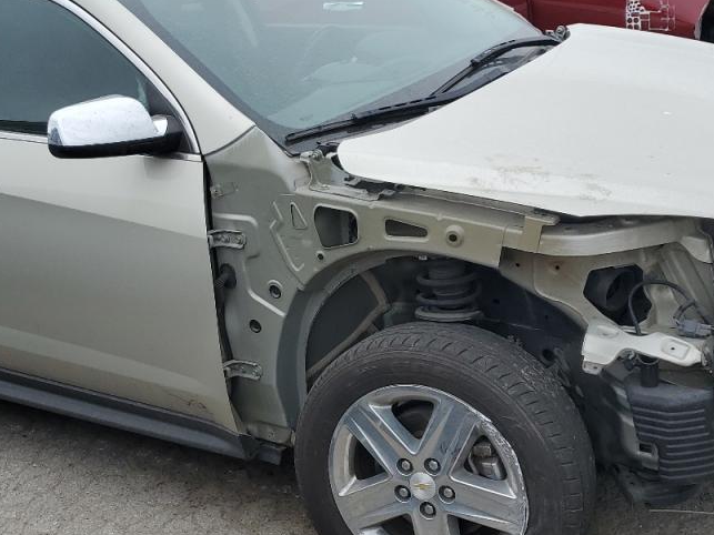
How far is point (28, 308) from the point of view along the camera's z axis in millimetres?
3892

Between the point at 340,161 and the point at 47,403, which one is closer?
the point at 340,161

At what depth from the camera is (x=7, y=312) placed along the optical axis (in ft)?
13.0

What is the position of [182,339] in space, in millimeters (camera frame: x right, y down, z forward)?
(-526, 216, 3576)

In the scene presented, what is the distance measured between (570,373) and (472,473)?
0.39 metres

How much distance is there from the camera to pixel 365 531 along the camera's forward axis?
10.9 ft

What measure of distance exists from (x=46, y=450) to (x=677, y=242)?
8.74 feet

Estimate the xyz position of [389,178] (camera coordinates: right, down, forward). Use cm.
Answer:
(8, -23, 308)

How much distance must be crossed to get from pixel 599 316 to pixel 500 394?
32 centimetres

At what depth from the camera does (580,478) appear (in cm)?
303

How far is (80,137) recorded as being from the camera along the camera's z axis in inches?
128

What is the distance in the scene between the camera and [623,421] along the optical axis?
317 cm

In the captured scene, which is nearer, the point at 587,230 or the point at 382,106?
the point at 587,230

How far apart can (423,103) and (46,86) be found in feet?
4.01

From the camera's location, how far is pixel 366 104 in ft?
11.8

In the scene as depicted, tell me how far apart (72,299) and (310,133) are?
38.4 inches

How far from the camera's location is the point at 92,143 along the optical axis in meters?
3.27

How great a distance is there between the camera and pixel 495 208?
300 cm

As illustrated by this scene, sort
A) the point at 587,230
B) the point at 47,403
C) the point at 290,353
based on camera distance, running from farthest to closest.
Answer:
the point at 47,403 → the point at 290,353 → the point at 587,230

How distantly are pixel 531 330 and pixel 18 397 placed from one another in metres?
1.89

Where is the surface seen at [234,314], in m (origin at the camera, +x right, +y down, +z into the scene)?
(-0.36, 0.14, 3.49)

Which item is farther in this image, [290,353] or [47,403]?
[47,403]

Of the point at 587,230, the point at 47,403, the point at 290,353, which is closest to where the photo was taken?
the point at 587,230
